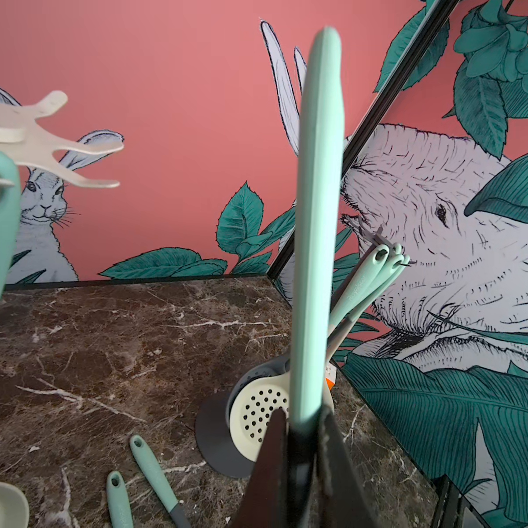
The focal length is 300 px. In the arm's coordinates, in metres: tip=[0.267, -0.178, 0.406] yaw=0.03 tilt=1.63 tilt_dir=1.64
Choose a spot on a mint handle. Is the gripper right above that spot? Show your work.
Mint handle: at (319, 205)
Where the gripper would land: below the image
Offset right in the image ≈ -0.032 m
Offset up in the image ≈ -0.002 m
Image right, in the arm's axes = (cos(yaw), sin(yaw)) = (cos(0.03), sin(0.03)) = (1.000, 0.030)
Image up, in the arm's axes = (-sin(yaw), cos(yaw)) = (-0.030, 1.000)
Move = offset right × image right + offset up × image up = -0.032 × (1.000, 0.030) + (-0.002) × (-0.030, 1.000) = (-0.032, -0.003) m
New position = tip + move = (0.267, -0.178) + (-0.032, -0.003) = (0.235, -0.181) m
Distance to move = √((-0.032)² + (-0.003)²) = 0.032 m
Lined up (within 0.02 m)? 0.032 ≥ 0.02, so no
